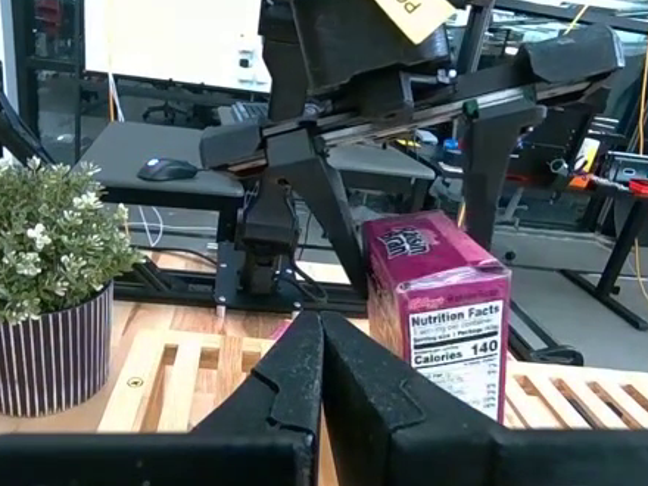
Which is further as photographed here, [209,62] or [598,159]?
[209,62]

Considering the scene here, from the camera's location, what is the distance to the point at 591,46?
19.7cm

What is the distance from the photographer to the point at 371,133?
0.770 ft

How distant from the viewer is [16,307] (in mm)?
370

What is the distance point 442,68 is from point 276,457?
8.19 inches

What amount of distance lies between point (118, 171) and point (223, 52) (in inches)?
113.20

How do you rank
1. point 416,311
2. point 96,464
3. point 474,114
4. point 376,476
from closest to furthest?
point 96,464, point 376,476, point 416,311, point 474,114

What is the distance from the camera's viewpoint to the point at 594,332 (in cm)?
284.2

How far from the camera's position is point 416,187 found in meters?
1.229

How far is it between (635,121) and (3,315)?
4328mm

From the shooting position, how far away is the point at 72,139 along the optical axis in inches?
133.48

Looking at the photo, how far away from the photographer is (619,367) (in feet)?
8.282

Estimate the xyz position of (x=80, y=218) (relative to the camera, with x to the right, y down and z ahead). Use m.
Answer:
(-0.215, -0.022, 0.402)

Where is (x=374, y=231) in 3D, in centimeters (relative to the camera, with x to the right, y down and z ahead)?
(2.4, -0.5, 23.1)

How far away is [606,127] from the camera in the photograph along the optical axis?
254.1cm

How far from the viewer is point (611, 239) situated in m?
4.047

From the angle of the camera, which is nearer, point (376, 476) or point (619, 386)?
point (376, 476)

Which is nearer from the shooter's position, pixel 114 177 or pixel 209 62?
pixel 114 177

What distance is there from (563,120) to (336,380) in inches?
101.22

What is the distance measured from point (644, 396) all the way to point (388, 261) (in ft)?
0.861

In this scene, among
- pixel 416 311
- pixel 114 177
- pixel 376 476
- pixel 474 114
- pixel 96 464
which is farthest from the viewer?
pixel 114 177

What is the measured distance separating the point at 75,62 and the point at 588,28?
3892 millimetres

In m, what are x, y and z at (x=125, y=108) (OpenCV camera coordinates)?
(-1.525, -1.038, 3.543)
